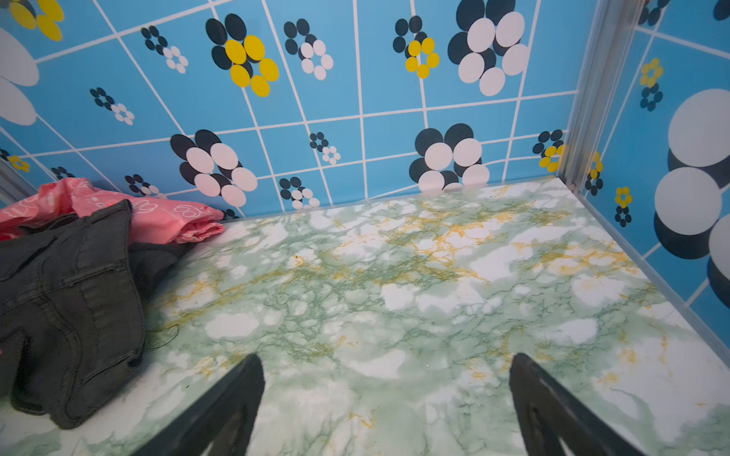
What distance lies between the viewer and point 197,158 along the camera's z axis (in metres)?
0.541

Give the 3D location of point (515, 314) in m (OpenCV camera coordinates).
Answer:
(0.156, 0.103, 0.302)

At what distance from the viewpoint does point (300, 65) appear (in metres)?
0.431

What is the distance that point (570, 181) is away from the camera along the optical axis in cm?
49.5

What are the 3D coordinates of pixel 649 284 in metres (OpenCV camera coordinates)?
(0.314, 0.070, 0.301)

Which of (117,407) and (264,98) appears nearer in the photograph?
(117,407)

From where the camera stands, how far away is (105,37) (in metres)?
0.418

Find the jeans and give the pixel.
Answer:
[71,295]

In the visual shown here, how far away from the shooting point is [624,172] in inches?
15.77

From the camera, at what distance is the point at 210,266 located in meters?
0.470

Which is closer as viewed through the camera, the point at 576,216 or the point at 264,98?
the point at 576,216

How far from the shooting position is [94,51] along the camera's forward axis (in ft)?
1.413

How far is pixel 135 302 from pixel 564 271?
0.589 m

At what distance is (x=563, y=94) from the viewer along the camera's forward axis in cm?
43.6

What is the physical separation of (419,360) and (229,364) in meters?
0.240

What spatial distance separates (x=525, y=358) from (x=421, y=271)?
289mm

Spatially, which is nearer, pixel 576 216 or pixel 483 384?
pixel 483 384

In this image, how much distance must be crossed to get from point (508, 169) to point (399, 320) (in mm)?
376
